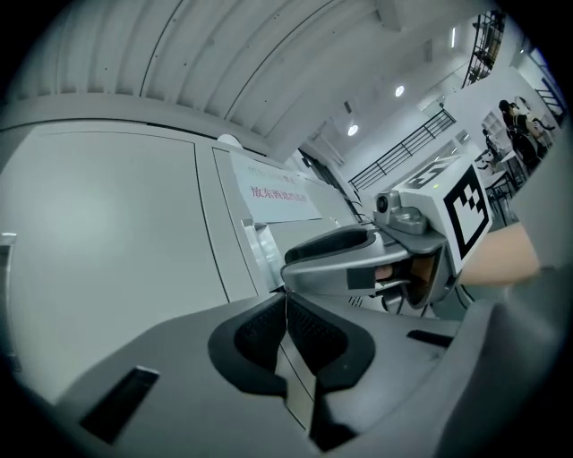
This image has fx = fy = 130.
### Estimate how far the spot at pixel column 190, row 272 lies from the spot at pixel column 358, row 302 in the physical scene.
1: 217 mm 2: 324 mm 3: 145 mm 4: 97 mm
2

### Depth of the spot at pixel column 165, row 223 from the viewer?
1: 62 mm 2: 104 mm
2

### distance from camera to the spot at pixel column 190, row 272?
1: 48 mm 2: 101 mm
2

